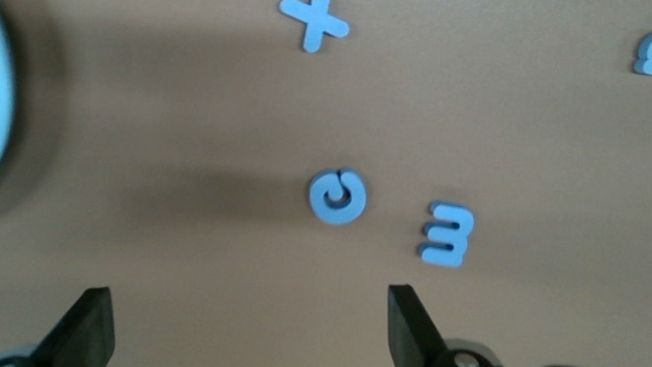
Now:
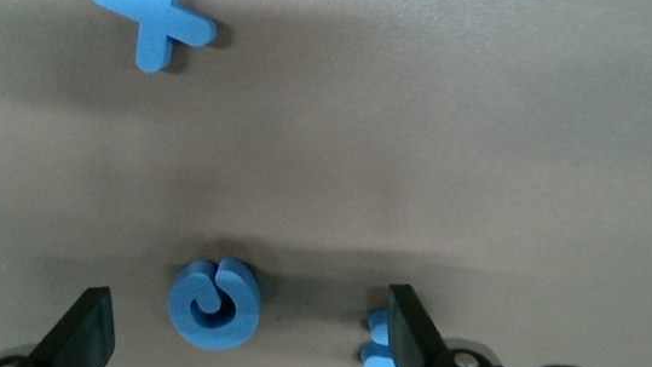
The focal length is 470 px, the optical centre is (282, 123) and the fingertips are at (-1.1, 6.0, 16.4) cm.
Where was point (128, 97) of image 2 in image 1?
[295, 67]
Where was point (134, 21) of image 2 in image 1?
[305, 22]
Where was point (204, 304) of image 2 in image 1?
[332, 194]
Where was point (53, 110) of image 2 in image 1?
[250, 75]
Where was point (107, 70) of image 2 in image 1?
[286, 51]
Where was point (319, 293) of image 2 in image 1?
[402, 190]
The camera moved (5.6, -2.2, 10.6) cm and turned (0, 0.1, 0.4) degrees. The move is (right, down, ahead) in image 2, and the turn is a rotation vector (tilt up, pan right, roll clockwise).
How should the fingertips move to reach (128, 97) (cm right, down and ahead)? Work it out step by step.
Same point in image 1: (295, 67)
Lens distortion: small
With the camera's turn undone = (295, 67) rotated by (0, -0.1, -0.4) degrees = (294, 67)
Parallax in x = 294 - 128 = 166 px
Pixels from centre = 294 - 282 = 12 px
Depth = (focal length * move right - pixels from centre * move ahead) / parallax = (470 * 5.6 - 12 * 10.6) / 166 = (2632 - 127.2) / 166 = 2504.8 / 166 = 15.1 cm
Right of the camera = (x - centre x) * depth / focal length = (128 - 282) * 15.1 / 470 = -4.9 cm
Down from the camera = (y - centre y) * depth / focal length = (97 - 123) * 15.1 / 470 = -0.8 cm
Offset = (right, down, depth) - fingertips = (-4.9, -0.8, 15.1) - (-1.1, 6.0, 16.4) = (-3.8, -6.8, -1.3) cm
If I closed now, would that point be between the fingertips? no
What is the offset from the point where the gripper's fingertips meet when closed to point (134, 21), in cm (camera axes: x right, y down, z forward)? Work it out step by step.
Same point in image 1: (305, 22)
Lens distortion: small
With the camera's turn undone = (305, 22) rotated by (0, -0.1, -0.4) degrees = (303, 22)
Parallax in x = 303 - 134 = 169 px
Pixels from centre = 303 - 282 = 21 px
Depth = (focal length * move right - pixels from centre * move ahead) / parallax = (470 * 5.6 - 21 * 10.6) / 169 = (2632 - 222.6) / 169 = 2409.4 / 169 = 14.3 cm
Right of the camera = (x - centre x) * depth / focal length = (134 - 282) * 14.3 / 470 = -4.5 cm
Down from the camera = (y - centre y) * depth / focal length = (21 - 123) * 14.3 / 470 = -3.1 cm
Offset = (right, down, depth) - fingertips = (-4.5, -3.1, 14.3) - (-1.1, 6.0, 16.4) = (-3.4, -9.1, -2.1) cm
If I closed now, would that point be between the fingertips? no
